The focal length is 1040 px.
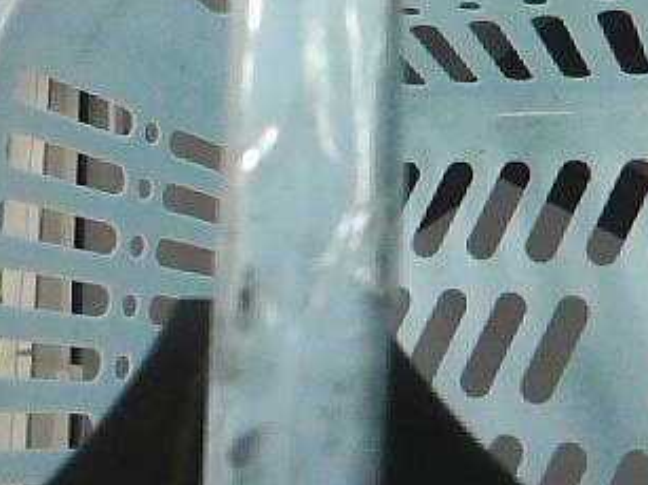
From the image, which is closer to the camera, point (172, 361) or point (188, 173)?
point (172, 361)

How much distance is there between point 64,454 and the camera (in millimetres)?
278

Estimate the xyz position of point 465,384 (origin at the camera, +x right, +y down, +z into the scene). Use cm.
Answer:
(4.3, 4.3, 33.2)

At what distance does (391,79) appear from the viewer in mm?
88

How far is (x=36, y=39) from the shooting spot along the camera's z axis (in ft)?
0.812

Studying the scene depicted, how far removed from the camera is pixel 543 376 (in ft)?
1.053

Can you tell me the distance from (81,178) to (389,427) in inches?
8.78

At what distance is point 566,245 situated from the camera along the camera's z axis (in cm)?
32.1

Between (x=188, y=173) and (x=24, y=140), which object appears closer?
(x=24, y=140)

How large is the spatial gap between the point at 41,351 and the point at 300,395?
0.225m

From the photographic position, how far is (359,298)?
87 millimetres

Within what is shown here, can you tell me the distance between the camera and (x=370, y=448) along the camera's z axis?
86 millimetres

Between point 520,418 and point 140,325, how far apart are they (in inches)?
4.51

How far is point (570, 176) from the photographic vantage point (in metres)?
0.325

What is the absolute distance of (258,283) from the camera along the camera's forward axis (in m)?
0.087

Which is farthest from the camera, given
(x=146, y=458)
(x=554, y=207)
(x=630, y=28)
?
(x=554, y=207)

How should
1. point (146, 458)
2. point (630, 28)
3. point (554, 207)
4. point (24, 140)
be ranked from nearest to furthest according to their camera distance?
point (146, 458)
point (24, 140)
point (630, 28)
point (554, 207)

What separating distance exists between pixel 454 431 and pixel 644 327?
229 millimetres

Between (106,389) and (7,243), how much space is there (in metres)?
0.072

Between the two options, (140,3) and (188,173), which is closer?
(140,3)

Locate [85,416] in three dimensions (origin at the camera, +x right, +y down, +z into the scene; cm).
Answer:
(-6.6, 4.8, 29.6)

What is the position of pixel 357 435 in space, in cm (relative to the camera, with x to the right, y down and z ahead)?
(0.3, 1.5, 8.6)

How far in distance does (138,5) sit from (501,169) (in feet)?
0.426
